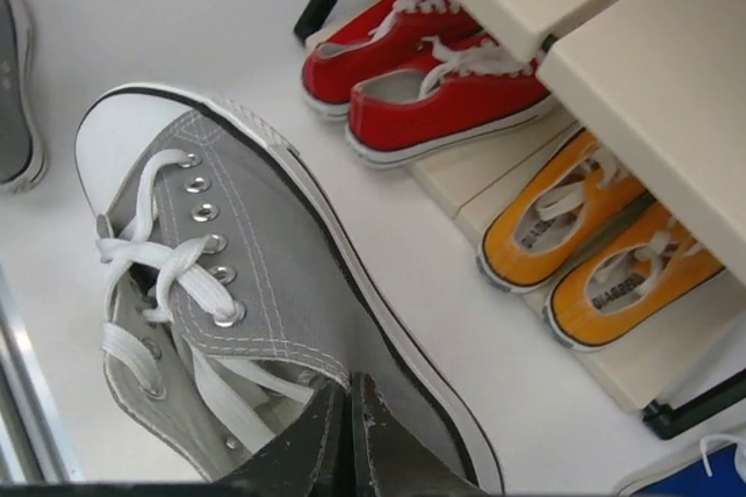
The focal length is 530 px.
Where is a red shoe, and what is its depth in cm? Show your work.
Position in the image: (449, 97)
Edges: (429, 52), (458, 141)
Size in the image = sqrt((458 - 429)^2 + (141 - 52)^2) = 94 px
True size ≈ 7.8 cm
Distance from the camera = focal length * true size / size in the image = 530 * 7.8 / 94 = 44.0 cm
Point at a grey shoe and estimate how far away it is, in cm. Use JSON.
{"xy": [243, 300], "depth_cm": 16.0}
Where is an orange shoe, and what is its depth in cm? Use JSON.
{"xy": [654, 262], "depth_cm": 40.1}
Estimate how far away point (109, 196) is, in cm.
21.9
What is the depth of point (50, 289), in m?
0.473
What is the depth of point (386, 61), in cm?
45.1
